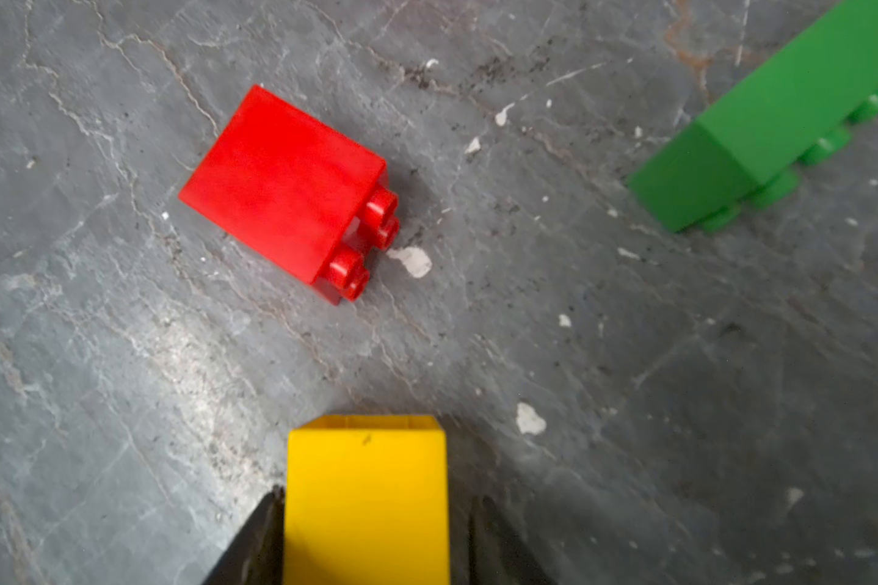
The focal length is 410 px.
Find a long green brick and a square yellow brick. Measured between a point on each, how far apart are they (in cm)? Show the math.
Long green brick: at (838, 76), depth ≈ 9.0 cm
Square yellow brick: at (365, 574), depth ≈ 7.7 cm
Offset across the image ≈ 13.9 cm
Depth offset = 9.0 − 7.7 = 1.3 cm
Straight-line distance = √(offset across the image² + depth offset²) = √(13.9² + 1.3²) = 14.0 cm
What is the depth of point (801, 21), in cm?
12.5
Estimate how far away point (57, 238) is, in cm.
13.0
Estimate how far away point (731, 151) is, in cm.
8.8
